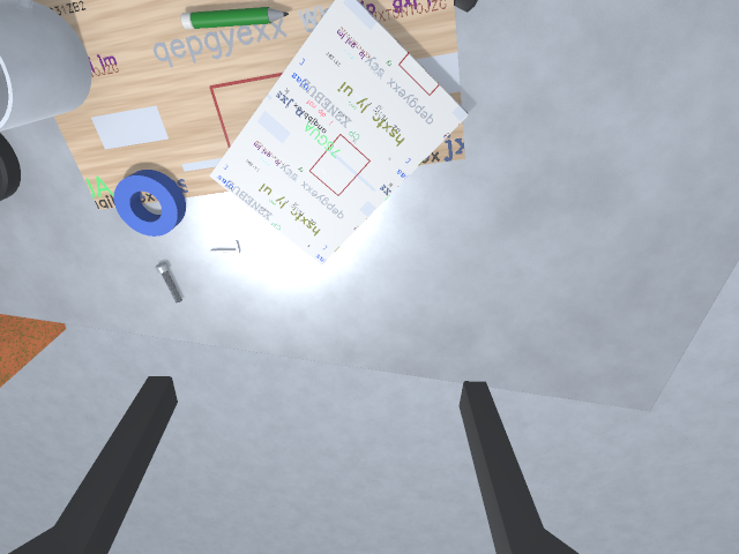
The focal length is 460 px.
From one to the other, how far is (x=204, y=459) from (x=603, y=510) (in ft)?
4.96

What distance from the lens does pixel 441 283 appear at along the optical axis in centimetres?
48.2

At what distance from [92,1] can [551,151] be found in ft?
1.33

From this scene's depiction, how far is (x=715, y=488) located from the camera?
158.9 cm

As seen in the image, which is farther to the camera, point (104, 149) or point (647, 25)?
point (104, 149)

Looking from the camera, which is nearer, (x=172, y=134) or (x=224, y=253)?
(x=172, y=134)

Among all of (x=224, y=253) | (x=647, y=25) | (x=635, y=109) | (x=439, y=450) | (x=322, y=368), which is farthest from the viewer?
(x=439, y=450)

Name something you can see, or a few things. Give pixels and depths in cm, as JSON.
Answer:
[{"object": "marker", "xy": [231, 17], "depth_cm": 36.6}, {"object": "hex key", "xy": [229, 249], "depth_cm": 48.3}, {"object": "book", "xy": [337, 132], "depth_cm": 40.1}, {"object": "mug", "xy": [38, 65], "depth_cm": 35.1}, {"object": "bolt", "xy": [169, 281], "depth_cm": 50.4}]

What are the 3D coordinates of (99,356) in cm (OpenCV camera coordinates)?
(-91.6, 26.9, 156.5)

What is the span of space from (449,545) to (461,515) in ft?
0.69

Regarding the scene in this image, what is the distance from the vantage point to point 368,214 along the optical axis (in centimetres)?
43.6

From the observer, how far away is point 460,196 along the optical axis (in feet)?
1.42

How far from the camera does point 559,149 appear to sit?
0.40 meters

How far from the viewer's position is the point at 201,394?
1608 millimetres

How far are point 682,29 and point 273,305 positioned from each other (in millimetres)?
443

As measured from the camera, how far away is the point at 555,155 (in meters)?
0.41

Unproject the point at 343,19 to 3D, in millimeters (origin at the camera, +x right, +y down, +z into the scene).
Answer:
(-20, -200, 357)

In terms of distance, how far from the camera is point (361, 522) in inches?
74.32
